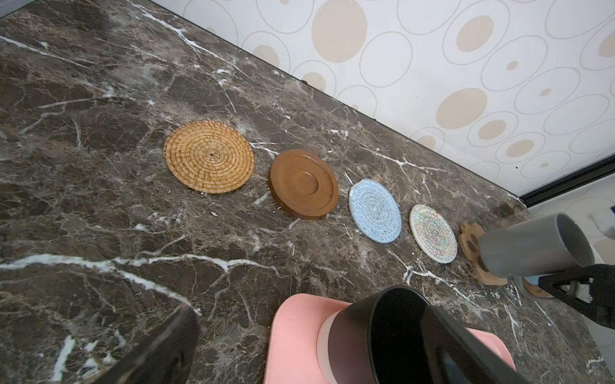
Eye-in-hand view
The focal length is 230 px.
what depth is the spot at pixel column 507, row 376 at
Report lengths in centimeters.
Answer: About 6.0 centimeters.
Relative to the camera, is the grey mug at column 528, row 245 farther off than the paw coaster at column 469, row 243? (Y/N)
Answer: N
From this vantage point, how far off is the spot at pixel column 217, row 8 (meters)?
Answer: I'd estimate 0.423 meters.
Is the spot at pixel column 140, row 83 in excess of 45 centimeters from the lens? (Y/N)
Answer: N
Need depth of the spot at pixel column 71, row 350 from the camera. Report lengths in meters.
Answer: The spot at pixel column 71, row 350 sits about 0.174 meters away.
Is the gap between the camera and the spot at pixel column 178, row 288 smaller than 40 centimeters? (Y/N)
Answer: Y
